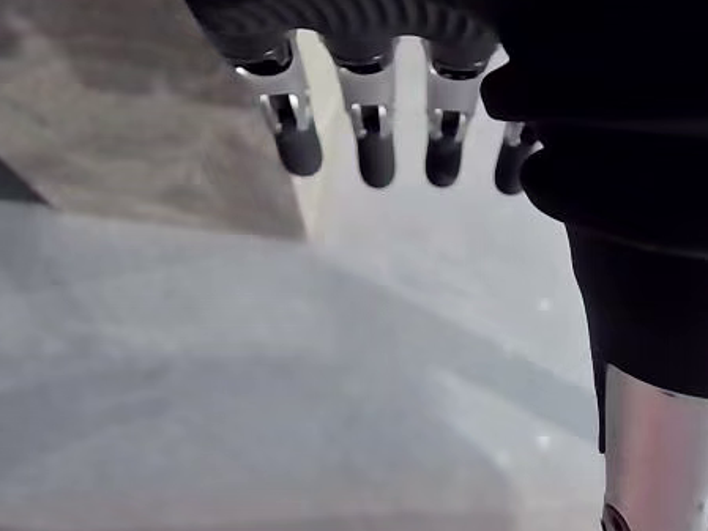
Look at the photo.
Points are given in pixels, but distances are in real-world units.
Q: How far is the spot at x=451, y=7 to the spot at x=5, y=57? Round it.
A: 20 centimetres
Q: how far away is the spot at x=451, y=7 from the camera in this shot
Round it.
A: 7 centimetres
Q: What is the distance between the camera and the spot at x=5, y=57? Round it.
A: 20 centimetres
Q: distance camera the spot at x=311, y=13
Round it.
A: 8 centimetres
